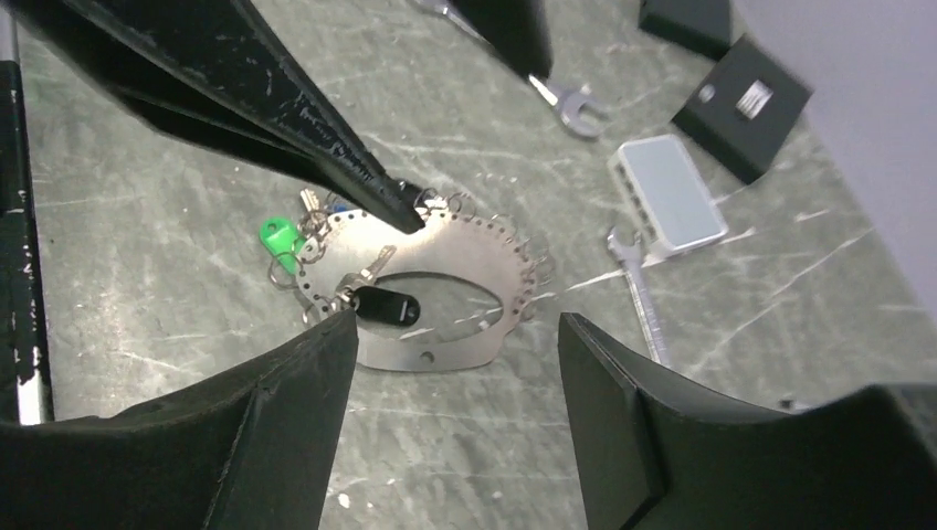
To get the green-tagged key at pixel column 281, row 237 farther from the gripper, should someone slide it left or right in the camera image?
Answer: left
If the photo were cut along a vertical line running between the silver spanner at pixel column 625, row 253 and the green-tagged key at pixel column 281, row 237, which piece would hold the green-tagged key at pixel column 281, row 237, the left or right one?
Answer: left
